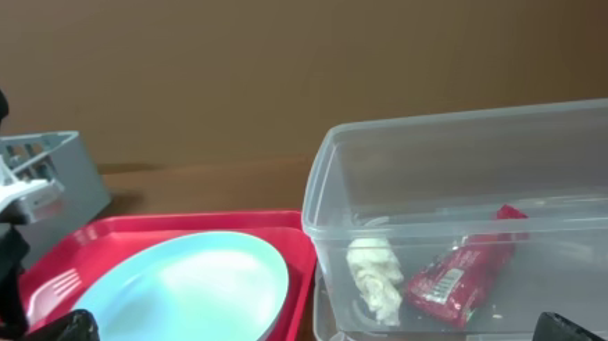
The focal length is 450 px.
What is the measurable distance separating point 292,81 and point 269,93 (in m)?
0.036

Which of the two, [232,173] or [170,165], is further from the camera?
[170,165]

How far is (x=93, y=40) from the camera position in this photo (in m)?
0.614

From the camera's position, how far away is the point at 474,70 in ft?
1.815

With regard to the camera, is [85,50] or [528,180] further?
[85,50]

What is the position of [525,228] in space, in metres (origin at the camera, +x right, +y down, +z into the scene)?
(0.124, 0.032, 0.249)

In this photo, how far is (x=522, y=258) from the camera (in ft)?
0.865

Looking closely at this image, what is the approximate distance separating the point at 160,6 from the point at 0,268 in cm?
38.8

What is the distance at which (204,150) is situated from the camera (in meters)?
0.665

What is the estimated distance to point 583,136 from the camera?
0.394 metres

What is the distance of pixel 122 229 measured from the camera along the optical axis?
1.728 feet

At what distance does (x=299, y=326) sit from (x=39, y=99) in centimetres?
55.4

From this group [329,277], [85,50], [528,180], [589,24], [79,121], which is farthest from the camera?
[79,121]

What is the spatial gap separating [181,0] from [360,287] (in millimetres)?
440

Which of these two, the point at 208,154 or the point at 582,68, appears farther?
the point at 208,154

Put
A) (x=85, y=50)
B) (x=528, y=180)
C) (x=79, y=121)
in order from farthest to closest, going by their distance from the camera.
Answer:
(x=79, y=121) > (x=85, y=50) > (x=528, y=180)

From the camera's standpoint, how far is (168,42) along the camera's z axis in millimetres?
598

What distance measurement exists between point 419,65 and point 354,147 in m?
0.201

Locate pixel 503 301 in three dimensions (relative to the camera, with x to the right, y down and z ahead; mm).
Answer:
(127, 84, 284)

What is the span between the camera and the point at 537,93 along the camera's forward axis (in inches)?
21.78

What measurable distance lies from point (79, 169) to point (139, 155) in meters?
0.104

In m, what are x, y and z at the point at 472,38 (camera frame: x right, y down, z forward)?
(0.204, -0.160, 0.536)

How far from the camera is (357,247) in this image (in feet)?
0.929
